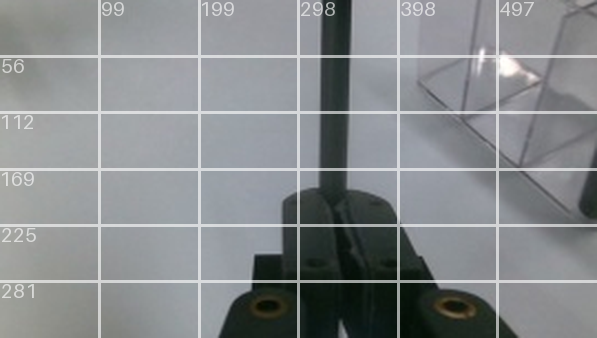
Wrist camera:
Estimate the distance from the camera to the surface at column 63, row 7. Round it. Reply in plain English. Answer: The depth of the surface at column 63, row 7 is 41 cm.
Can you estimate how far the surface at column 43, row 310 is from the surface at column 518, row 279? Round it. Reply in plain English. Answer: Going straight from the surface at column 518, row 279 to the surface at column 43, row 310 covers 21 cm.
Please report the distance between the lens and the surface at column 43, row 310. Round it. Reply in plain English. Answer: Looking through the camera, the surface at column 43, row 310 is about 21 cm away.
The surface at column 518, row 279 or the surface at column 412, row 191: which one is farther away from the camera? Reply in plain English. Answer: Comparing the surface at column 412, row 191 and the surface at column 518, row 279, the more distant object is the surface at column 412, row 191.
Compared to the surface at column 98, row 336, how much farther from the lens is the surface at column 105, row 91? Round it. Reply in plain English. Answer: Subtracting the depth of the surface at column 98, row 336 from that of the surface at column 105, row 91 gives 12 cm.
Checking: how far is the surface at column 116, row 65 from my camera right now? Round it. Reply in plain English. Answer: From where the picture was taken, the surface at column 116, row 65 is about 34 cm away.
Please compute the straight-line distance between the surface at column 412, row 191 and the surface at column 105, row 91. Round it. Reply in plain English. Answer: The straight-line distance between the surface at column 412, row 191 and the surface at column 105, row 91 is 21 cm.
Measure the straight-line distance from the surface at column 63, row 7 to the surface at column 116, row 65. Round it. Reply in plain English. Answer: Measured point to point, the surface at column 63, row 7 and the surface at column 116, row 65 are 12 cm apart.
